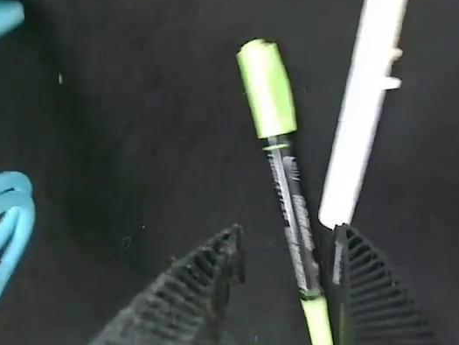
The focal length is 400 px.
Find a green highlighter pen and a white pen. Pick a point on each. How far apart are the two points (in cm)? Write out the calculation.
Green highlighter pen: pixel (285, 191), depth ≈ 18.3 cm
White pen: pixel (364, 102), depth ≈ 18.2 cm
Gap across the image ≈ 5.4 cm
Depth gap = 18.3 - 18.2 = 0.1 cm
Straight-line distance = sqrt(gap across the image^2 + depth gap^2) = sqrt(5.4^2 + 0.1^2) = 5.4 cm
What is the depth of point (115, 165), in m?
0.19
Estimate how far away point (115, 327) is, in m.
0.09
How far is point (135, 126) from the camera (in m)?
0.19
